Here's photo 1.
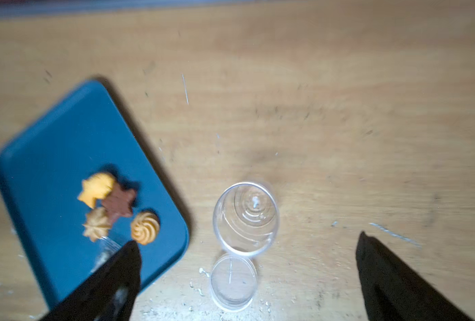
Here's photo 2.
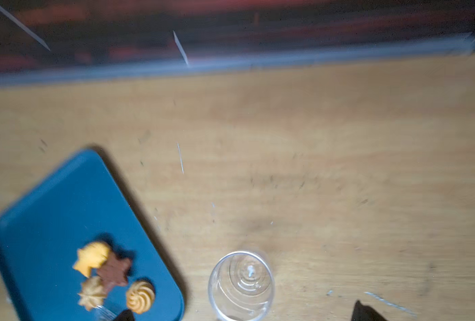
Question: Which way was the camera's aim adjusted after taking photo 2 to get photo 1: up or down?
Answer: down

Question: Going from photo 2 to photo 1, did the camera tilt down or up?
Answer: down

